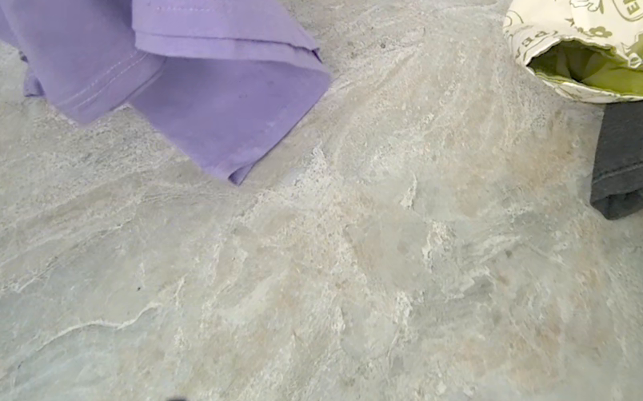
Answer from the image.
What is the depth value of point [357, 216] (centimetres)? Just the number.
38.6

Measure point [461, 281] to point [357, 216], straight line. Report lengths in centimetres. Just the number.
8.5

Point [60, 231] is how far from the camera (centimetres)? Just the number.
43.9

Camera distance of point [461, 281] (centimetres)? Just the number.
34.7

